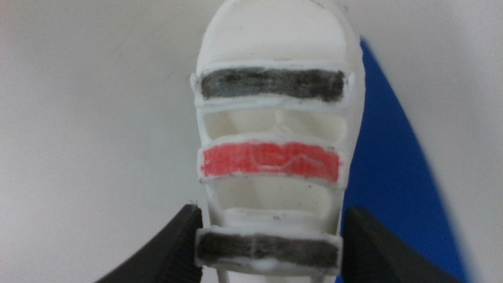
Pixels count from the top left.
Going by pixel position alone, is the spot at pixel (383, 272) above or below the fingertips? below
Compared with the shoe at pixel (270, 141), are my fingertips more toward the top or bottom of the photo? bottom
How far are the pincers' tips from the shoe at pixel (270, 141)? 0.042 metres
